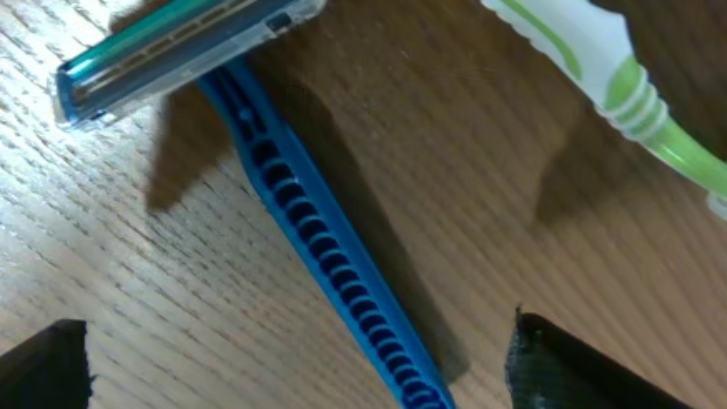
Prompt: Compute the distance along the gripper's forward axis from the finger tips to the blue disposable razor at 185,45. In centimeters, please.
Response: about 0.7 cm

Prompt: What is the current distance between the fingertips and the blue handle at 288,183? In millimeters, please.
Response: about 29 mm

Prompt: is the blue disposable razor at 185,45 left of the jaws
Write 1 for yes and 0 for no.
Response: 1

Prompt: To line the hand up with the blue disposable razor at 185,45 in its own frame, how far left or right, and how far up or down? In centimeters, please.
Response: left: 1.4 cm, up: 5.2 cm

